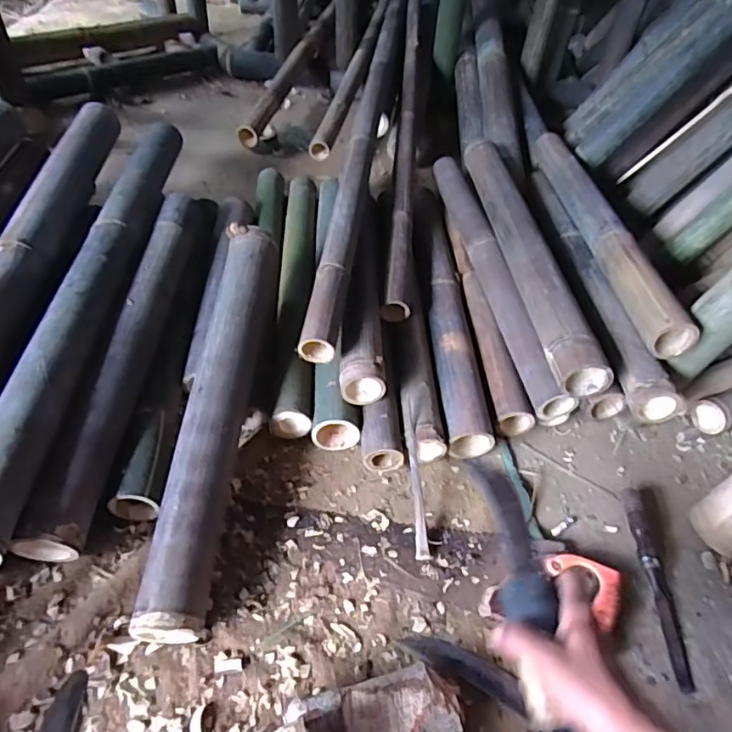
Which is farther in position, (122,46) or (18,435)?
(122,46)

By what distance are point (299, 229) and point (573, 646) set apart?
0.842m

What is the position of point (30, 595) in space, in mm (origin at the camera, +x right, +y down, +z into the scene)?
(-384, 263, 624)

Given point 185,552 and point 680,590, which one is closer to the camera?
point 185,552

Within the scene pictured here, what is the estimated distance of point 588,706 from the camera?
0.409m

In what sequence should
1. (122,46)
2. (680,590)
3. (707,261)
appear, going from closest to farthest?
(680,590), (707,261), (122,46)

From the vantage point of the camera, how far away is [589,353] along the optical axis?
2.273ft

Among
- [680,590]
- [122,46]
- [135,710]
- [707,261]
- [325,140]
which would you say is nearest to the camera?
[135,710]

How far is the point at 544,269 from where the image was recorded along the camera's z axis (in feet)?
2.672

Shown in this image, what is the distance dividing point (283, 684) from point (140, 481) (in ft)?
0.939

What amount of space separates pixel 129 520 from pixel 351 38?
1.447 metres

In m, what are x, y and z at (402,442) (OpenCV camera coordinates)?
(0.050, 0.106, 0.749)

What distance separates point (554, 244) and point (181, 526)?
77.2cm

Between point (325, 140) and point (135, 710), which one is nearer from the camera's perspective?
point (135, 710)

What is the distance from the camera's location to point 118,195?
894 mm

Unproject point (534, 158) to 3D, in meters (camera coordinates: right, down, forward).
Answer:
(0.371, -0.457, 1.198)

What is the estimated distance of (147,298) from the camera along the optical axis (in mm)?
795

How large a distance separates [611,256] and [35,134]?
4.178ft

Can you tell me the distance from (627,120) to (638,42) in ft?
1.836

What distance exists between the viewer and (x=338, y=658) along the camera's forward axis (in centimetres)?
60.6

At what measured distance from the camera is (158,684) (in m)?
0.579

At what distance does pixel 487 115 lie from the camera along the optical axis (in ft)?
4.212

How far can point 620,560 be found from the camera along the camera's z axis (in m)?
0.693
